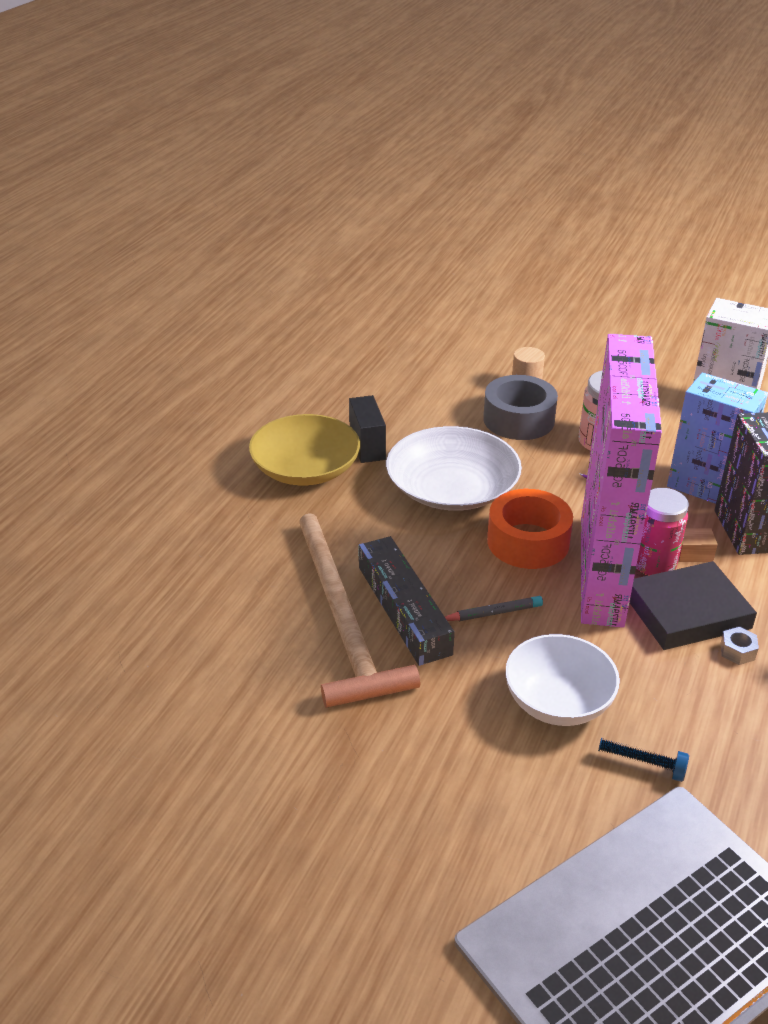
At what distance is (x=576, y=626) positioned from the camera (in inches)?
53.16

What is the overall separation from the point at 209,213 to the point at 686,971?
180.5 centimetres

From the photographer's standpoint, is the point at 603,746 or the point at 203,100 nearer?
the point at 603,746

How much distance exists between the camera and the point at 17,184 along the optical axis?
2.441 metres

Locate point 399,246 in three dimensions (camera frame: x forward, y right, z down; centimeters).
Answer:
(219.6, 3.1, -52.8)

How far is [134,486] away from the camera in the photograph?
1.571 metres

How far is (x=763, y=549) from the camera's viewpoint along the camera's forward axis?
1454 mm

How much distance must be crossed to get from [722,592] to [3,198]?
5.842ft

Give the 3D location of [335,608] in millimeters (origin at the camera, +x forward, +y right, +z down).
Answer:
(1343, -59, 117)

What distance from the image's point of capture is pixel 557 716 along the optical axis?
1182 mm

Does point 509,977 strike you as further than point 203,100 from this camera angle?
No

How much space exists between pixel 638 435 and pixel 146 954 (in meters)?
0.709

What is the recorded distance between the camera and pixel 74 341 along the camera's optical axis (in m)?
1.895

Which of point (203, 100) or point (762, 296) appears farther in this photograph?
point (203, 100)

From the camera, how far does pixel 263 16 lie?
3.537 m

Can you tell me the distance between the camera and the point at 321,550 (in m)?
1.422

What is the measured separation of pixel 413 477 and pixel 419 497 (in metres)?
0.097
